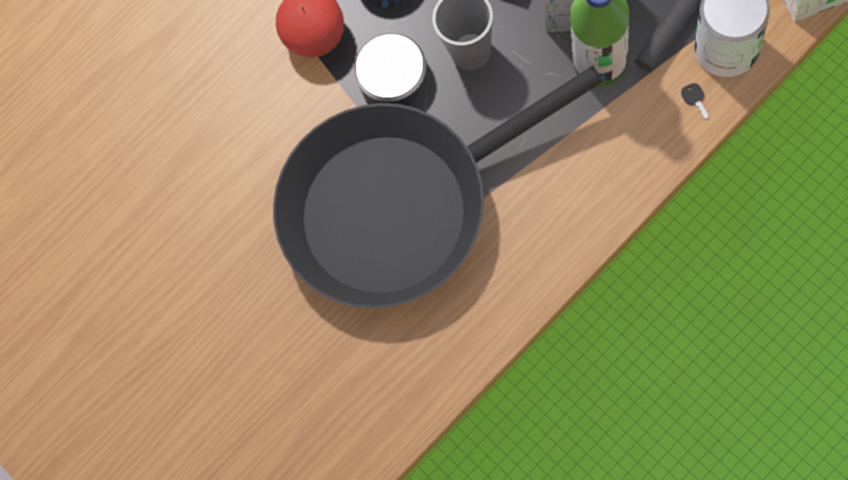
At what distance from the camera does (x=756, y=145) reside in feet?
7.555

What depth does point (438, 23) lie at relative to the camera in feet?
4.985

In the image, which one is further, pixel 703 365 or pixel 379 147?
pixel 703 365

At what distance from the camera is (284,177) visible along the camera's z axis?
154.1cm

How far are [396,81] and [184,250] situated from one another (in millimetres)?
316

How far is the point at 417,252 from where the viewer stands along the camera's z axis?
153.6 cm

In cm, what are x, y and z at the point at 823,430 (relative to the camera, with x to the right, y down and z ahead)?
(64.1, 30.6, 216.7)

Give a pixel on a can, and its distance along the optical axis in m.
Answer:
(391, 70), 1.564 m

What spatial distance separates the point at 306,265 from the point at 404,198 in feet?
0.450

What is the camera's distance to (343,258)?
1.545 m

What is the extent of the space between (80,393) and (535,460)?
90.0cm

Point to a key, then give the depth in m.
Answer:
[694,97], 1.542 m

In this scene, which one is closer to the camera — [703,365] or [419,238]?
[419,238]

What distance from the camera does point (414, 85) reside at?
1557mm

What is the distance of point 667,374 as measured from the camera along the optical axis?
7.291 ft

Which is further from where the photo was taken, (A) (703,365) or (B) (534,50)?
(A) (703,365)

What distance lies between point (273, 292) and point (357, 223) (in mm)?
125

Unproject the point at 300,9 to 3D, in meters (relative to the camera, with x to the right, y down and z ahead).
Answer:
(-0.142, -0.266, 1.556)

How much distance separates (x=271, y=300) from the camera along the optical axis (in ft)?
5.080
